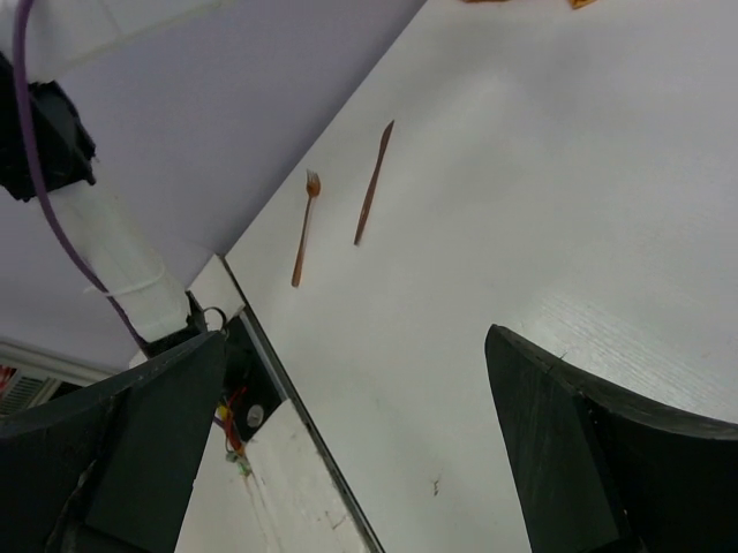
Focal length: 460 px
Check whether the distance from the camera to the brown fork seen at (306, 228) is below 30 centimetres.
No

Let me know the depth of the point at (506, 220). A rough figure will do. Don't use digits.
Forty-five centimetres

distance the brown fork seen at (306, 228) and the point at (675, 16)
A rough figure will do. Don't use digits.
Forty-nine centimetres

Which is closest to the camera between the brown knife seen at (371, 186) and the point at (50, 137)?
The point at (50, 137)

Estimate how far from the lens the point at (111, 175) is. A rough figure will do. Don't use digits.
Sixty-nine centimetres

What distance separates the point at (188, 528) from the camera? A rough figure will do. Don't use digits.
Fifty-five centimetres

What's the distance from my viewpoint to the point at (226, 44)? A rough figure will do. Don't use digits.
Sixty-seven centimetres

